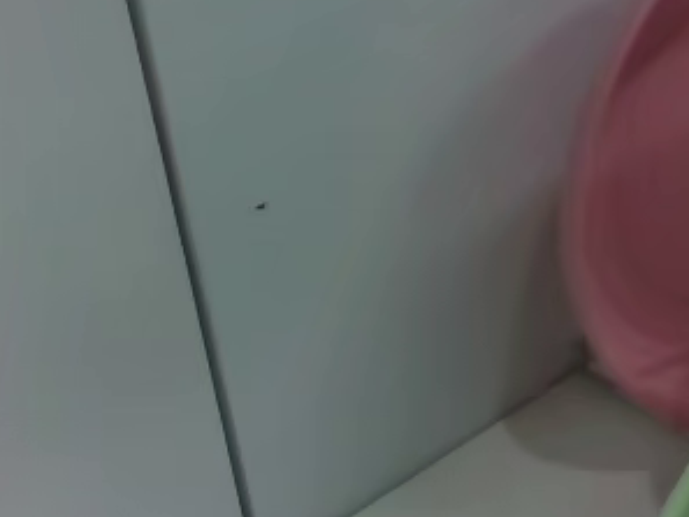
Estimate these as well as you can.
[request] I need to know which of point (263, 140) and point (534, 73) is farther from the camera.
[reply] point (534, 73)
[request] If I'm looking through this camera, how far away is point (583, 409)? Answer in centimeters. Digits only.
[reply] 54.7
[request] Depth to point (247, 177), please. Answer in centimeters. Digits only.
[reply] 42.4
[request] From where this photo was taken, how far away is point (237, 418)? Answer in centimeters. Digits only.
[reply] 46.1
